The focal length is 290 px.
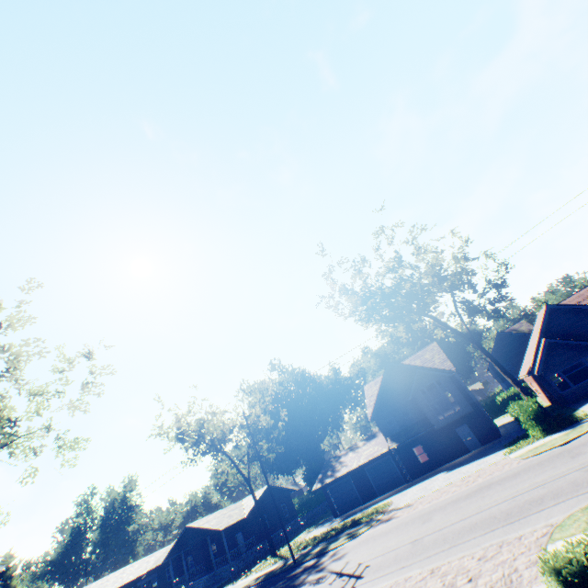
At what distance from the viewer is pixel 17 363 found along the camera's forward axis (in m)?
20.6

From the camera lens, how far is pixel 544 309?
2841cm

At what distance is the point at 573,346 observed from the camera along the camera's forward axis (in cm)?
2611

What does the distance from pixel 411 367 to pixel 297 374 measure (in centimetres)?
3644

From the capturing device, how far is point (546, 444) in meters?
17.5

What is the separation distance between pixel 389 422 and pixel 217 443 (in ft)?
70.1

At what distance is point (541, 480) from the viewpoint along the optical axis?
1307 centimetres

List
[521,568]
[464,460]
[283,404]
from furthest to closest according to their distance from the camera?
[283,404] → [464,460] → [521,568]

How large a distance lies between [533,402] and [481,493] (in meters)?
8.55

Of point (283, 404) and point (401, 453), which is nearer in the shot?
point (401, 453)

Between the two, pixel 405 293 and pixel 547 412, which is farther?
pixel 405 293

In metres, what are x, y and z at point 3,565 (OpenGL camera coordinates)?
(-77.15, -72.03, -78.00)

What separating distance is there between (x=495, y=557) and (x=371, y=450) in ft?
88.1

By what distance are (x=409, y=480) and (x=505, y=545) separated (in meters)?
24.7

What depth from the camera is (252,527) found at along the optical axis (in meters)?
38.6

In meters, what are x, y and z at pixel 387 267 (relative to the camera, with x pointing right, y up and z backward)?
(7.44, 2.09, -23.45)

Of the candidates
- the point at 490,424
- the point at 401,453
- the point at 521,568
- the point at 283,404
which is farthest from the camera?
the point at 283,404

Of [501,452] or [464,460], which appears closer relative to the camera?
[501,452]

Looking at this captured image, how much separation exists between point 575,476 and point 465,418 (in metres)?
19.8

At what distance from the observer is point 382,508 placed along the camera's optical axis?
24.8 m

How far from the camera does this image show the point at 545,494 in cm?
1149

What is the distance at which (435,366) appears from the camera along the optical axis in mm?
33750

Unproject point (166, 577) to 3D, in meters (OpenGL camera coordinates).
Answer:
(-18.83, -41.94, -43.50)
